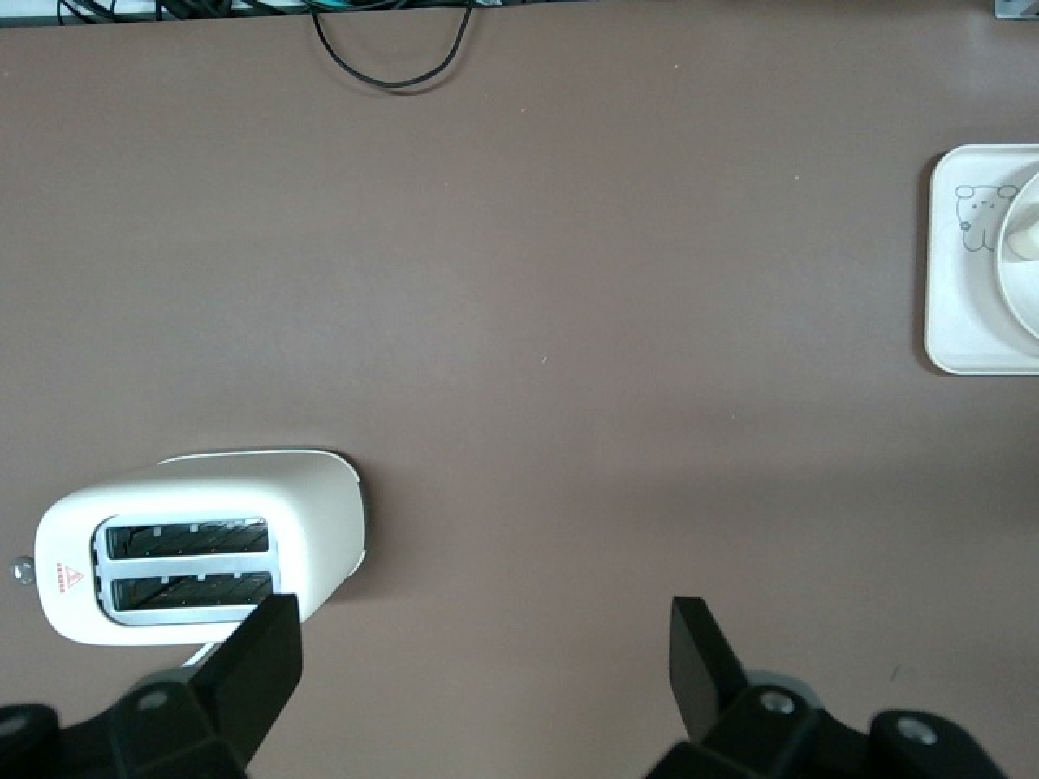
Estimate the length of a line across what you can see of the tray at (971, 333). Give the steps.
Physical span ~ 22.2 cm
Opposite edges: (982, 145), (982, 374)
Span in pixels = 374 - 145 = 229 px
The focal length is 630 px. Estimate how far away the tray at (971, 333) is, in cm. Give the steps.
Depth = focal length * physical span / span in pixels = 630 * 22.2 / 229 = 61.1 cm
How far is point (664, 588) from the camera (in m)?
0.639
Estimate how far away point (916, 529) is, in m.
0.629
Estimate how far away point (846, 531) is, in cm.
63.1
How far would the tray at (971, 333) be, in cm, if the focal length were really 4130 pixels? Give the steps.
Depth = focal length * physical span / span in pixels = 4130 * 22.2 / 229 = 400.4 cm
